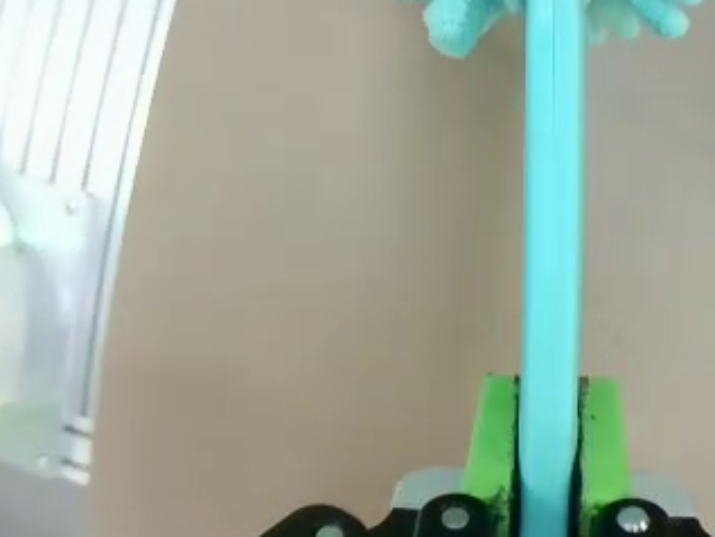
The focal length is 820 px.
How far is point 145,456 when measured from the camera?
50.2 cm

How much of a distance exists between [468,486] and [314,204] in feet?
1.142

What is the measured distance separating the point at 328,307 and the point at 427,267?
0.062 metres

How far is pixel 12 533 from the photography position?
1.158 m

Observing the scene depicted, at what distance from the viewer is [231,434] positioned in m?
0.489

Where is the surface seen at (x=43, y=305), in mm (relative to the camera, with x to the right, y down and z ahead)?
(-258, 34, 646)

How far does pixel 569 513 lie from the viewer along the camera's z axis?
13.5 cm

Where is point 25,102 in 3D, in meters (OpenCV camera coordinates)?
(-0.291, -0.136, 0.669)

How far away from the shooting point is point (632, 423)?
0.426 meters

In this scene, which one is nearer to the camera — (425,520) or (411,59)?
(425,520)

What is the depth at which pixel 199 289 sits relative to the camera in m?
0.486

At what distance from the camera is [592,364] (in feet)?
1.412

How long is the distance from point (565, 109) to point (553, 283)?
2.9cm

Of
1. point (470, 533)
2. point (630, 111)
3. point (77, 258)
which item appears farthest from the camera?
point (77, 258)

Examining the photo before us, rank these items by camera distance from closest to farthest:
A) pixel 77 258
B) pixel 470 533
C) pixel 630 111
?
pixel 470 533 < pixel 630 111 < pixel 77 258

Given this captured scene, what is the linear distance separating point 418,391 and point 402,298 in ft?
0.173

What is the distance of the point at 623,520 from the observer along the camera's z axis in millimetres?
111

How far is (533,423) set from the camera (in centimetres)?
13.5

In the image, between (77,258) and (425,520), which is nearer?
(425,520)

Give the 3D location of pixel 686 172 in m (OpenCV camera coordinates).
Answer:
(0.173, -0.049, 0.408)

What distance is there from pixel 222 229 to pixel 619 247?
226 mm

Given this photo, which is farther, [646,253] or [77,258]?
[77,258]

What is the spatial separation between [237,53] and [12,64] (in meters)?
0.316
